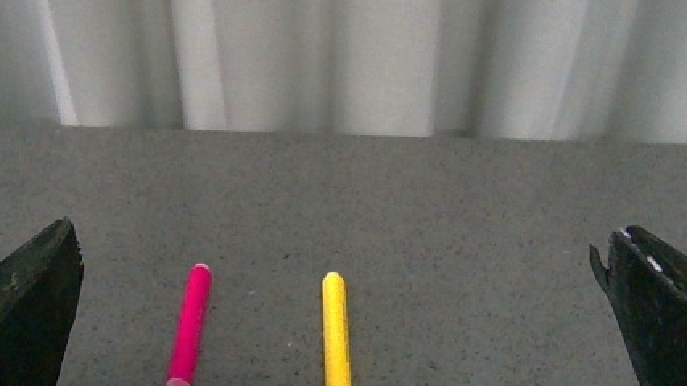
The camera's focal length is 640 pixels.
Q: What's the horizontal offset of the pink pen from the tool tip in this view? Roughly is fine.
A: 7 cm left
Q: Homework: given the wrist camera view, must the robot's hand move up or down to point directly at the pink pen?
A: down
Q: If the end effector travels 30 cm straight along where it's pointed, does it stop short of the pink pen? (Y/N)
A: N
